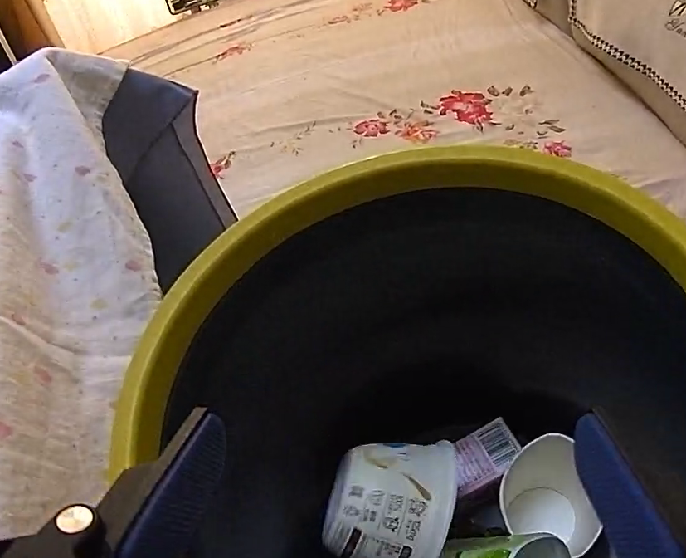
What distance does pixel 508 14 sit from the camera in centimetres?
128.0

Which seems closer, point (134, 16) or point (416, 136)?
point (416, 136)

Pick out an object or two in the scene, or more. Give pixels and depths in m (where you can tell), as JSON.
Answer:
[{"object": "pink carton", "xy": [487, 453], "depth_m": 0.310}, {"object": "yellow-rimmed bin", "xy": [445, 171], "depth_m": 0.212}, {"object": "white yogurt cup", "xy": [391, 507]}, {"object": "white paper cup", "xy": [549, 503], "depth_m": 0.262}]

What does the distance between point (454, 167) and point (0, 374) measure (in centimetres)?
20.2

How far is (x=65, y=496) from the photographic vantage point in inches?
5.98

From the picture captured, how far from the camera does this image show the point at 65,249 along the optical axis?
24.8 cm

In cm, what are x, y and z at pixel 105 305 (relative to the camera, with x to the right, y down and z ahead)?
(-12.3, 1.3, 24.4)

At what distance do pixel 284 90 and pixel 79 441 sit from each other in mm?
1209

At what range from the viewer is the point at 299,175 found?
1004 millimetres

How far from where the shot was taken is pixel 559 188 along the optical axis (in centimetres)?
19.2

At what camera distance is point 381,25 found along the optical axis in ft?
4.58

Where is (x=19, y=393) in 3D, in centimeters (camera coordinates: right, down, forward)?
(-12.4, 4.2, 16.2)

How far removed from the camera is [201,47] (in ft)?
5.44

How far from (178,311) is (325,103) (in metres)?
1.06

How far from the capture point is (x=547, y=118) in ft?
3.09

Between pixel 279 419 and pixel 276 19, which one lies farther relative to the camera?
pixel 276 19

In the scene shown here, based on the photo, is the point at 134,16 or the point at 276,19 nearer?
the point at 276,19

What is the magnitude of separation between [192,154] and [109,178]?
18.4 centimetres
